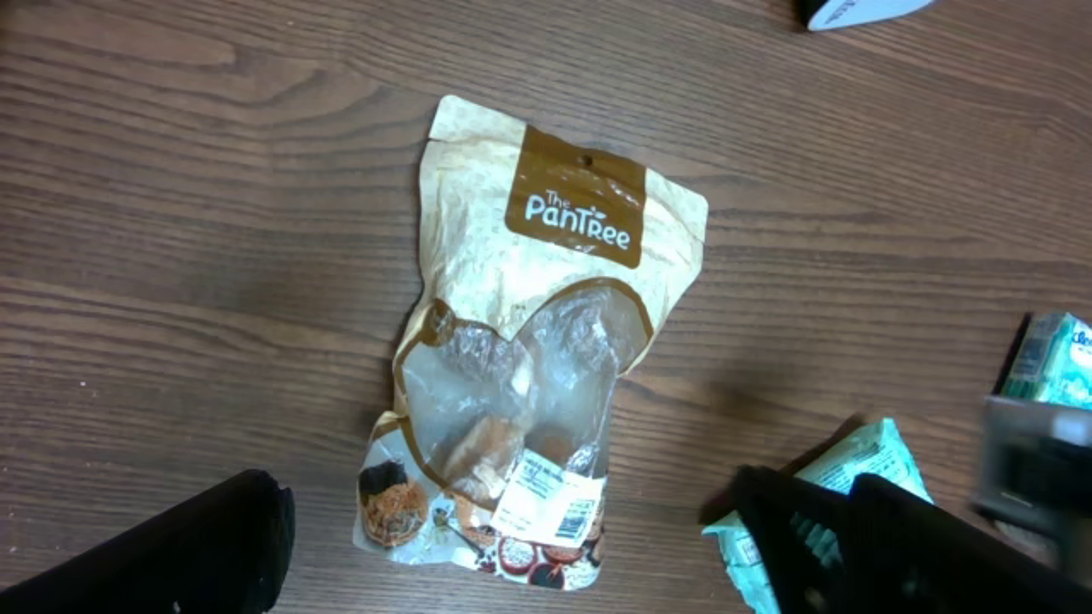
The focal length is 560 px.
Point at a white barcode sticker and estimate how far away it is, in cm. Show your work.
Location: (551, 497)
Edge pixels: (506, 488), (591, 519)
Apparent span = √((591 − 506)² + (519 − 488)²) = 90 px
Real span ≈ 4.4 cm
Depth = focal length × real span ÷ apparent span = 560 × 4.4 ÷ 90 = 27.4 cm
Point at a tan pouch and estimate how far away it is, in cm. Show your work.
Location: (563, 232)
Edge pixels: (490, 572), (574, 147)
Apparent span = √((574 − 490)² + (572 − 147)²) = 433 px
Real span ≈ 21.5 cm
Depth = focal length × real span ÷ apparent span = 560 × 21.5 ÷ 433 = 27.8 cm
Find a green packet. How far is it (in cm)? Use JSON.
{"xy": [871, 452], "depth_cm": 31.5}
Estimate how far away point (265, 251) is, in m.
0.264
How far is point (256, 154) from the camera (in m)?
0.262
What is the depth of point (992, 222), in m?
0.362
